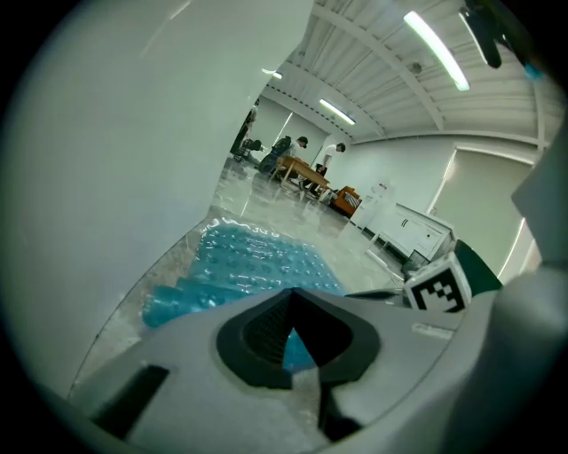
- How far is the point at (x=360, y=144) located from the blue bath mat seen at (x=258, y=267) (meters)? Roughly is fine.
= 5.7
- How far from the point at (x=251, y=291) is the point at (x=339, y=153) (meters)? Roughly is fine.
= 5.7
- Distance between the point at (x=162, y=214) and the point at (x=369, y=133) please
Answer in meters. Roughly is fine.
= 5.3
